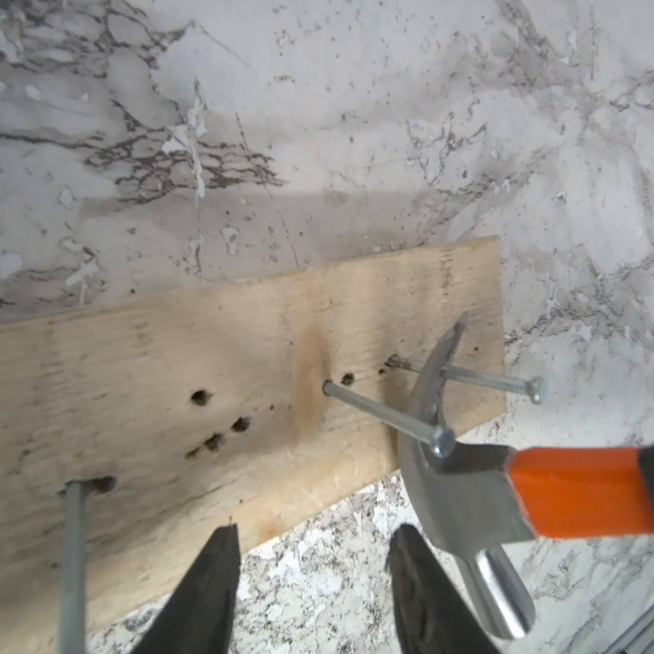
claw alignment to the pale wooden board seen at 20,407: left by 2.4 in, up by 1.6 in
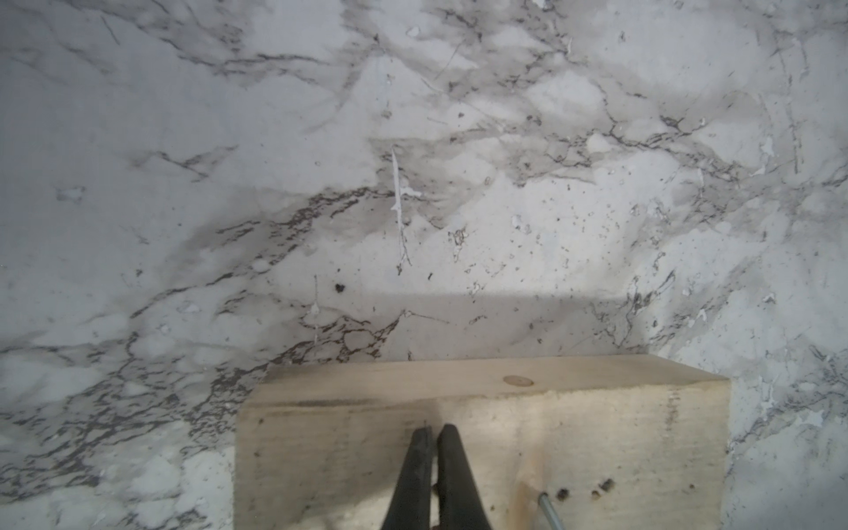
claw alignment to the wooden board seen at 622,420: right by 2.5 in, up by 0.1 in
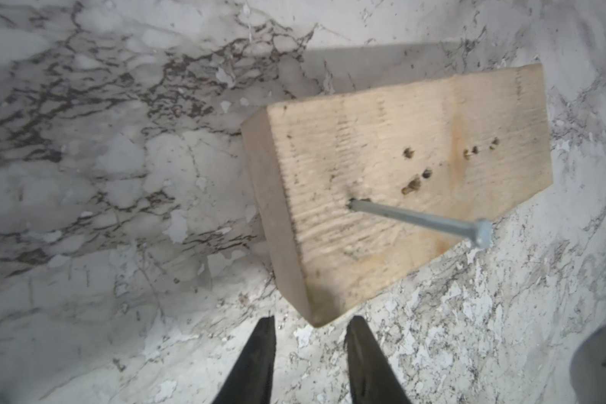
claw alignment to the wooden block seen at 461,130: right by 3.1 in, up by 2.0 in
